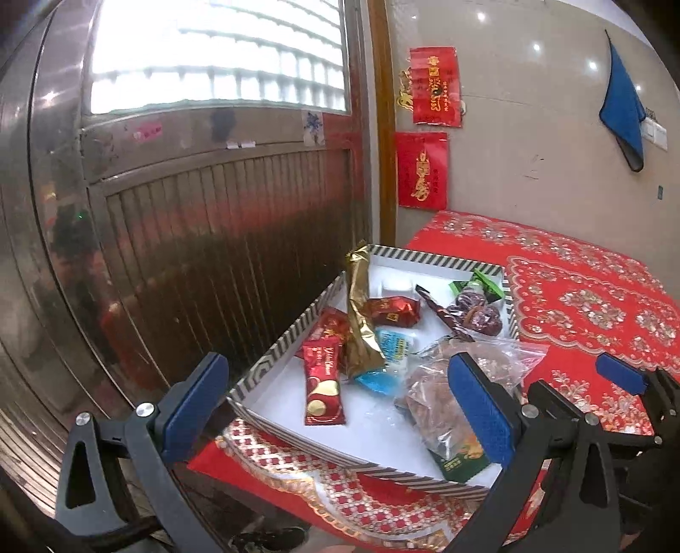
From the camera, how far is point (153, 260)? Around 29.2 centimetres.
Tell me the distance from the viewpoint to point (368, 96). Around 63.6 centimetres.
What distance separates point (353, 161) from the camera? Around 67.2 centimetres.
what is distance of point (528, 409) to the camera Around 6.0 centimetres.
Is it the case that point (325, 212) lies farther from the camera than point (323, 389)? Yep.
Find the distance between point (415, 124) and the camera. Around 70.2 centimetres.
